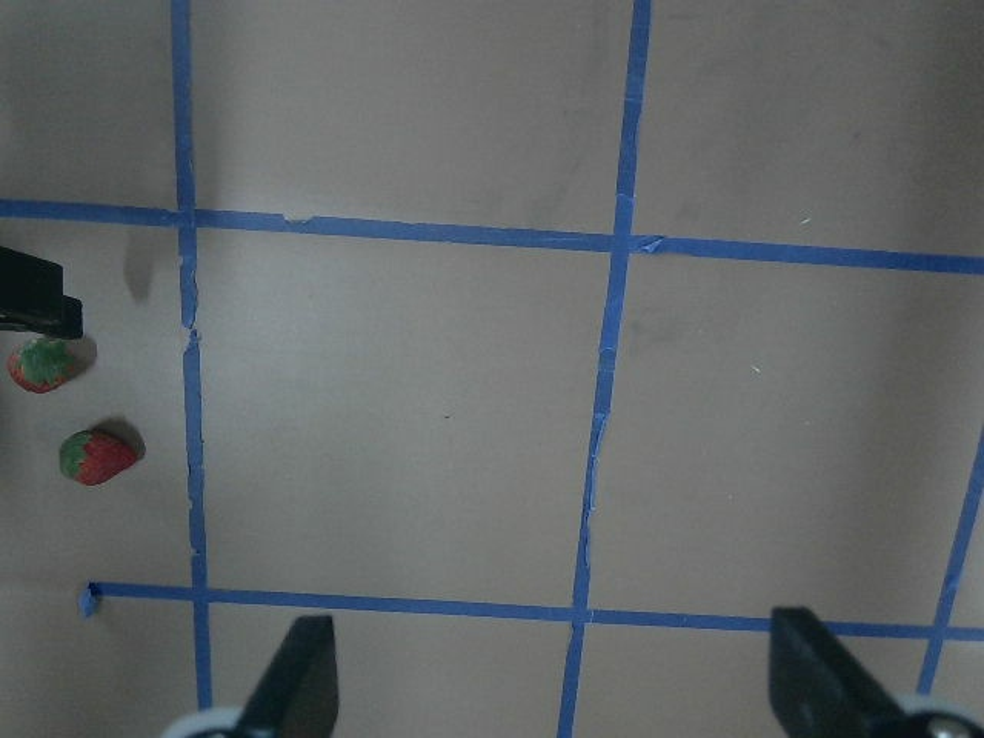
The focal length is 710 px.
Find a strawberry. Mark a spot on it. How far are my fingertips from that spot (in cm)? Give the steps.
Where the fingertips would meet: pixel (548, 628), depth ~ 16.0 cm
Strawberry: pixel (94, 457), depth ~ 40.1 cm
Ahead = object depth - fingertip depth = 40.1 - 16.0 = 24.1 cm
Right of the fingertips ~ -23.8 cm
Down from the fingertips ~ -0.9 cm
Total distance = sqrt(ahead**2 + right**2 + down**2) = sqrt(24.1**2 + (-23.8)**2 + (-0.9)**2) = 33.9 cm
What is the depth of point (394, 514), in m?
0.441
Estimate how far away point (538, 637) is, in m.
0.463
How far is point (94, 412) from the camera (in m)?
0.424
